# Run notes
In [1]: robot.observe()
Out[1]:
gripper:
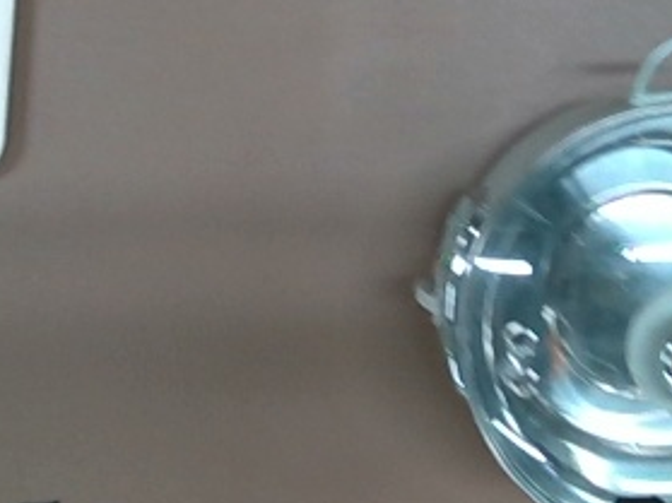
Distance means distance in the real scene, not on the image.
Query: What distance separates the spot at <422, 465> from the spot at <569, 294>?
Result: 16.9 centimetres
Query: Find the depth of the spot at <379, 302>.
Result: 63.0 centimetres
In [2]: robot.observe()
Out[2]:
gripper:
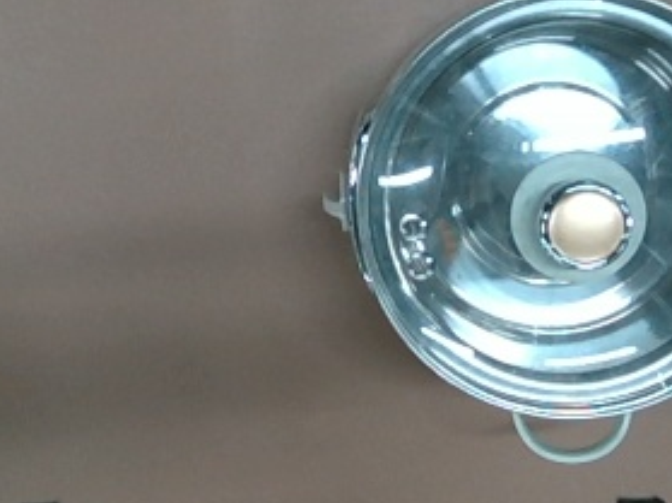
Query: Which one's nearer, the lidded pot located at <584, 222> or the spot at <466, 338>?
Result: the lidded pot located at <584, 222>
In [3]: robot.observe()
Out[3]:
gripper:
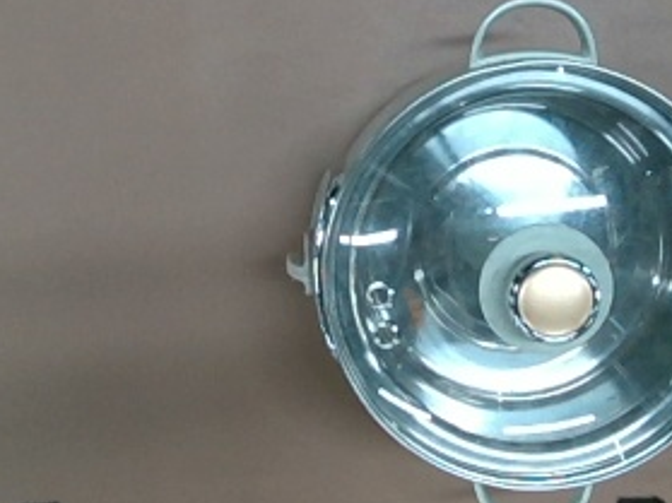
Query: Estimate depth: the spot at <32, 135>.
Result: 64.8 centimetres
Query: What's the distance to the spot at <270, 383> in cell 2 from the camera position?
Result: 68.6 centimetres
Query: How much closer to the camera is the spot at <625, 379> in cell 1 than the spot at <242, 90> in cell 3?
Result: 8.9 centimetres
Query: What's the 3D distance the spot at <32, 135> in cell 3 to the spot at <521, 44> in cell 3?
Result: 33.9 centimetres
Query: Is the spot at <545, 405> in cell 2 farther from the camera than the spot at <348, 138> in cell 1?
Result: nope
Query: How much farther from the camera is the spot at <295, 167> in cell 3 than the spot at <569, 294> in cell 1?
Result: 8.4 centimetres
